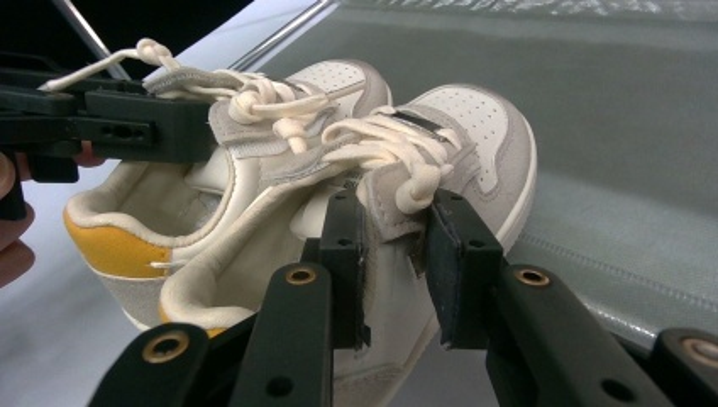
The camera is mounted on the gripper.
> How far is pixel (322, 38) from me, looking through this camera? Give it in centimeters. Digits only.
37.8
> For this image, determine the depth of pixel (574, 26). Give it in centimeters. Digits only.
28.4
> Of the two, pixel (217, 51) and pixel (397, 158), which is closest to the camera?
pixel (397, 158)
> How much farther from the camera is pixel (684, 97) than pixel (80, 78)? Give it in centimeters. Digits only.
6.0
